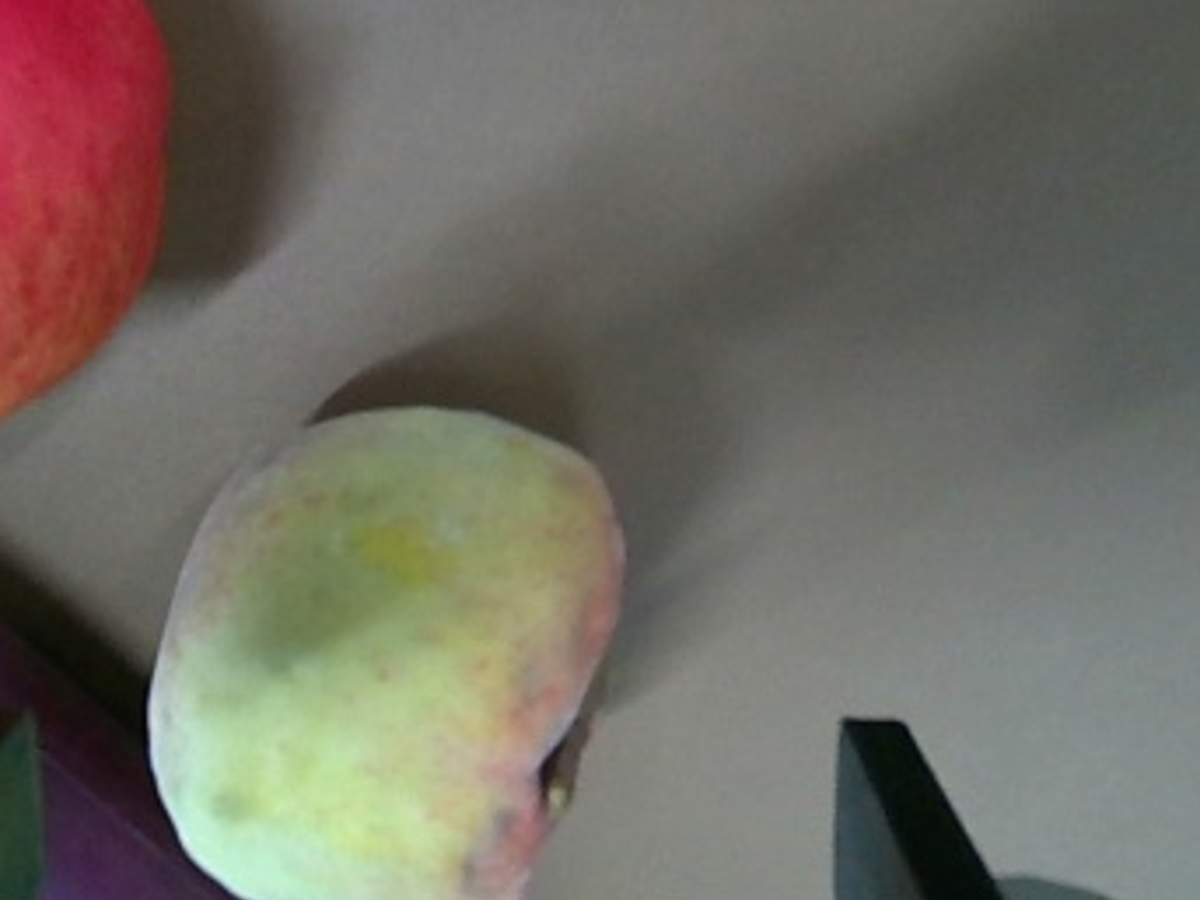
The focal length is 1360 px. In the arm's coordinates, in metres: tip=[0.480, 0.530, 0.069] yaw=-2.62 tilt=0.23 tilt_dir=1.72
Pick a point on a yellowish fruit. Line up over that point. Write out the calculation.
Yellowish fruit: pixel (390, 674)
Where the gripper would land: (469, 659)
Error right in the picture: about -0.011 m
Error up in the picture: about -0.002 m
Picture right, in the arm's axes = (cos(yaw), sin(yaw)) = (cos(-2.62), sin(-2.62)) = (-0.867, -0.498)
Picture up, in the arm's axes = (-sin(yaw), cos(yaw)) = (0.498, -0.867)
Move = error right * picture right + error up * picture up = -0.011 * (-0.867, -0.498) + (-0.002) * (0.498, -0.867) = (0.009, 0.007) m
New position = tip + move = (0.480, 0.530) + (0.009, 0.007) = (0.489, 0.537) m
Length of the move = sqrt(0.009^2 + 0.007^2) = 0.011 m
Lined up to begin with (within 0.02 m)? 0.011 < 0.02, so yes
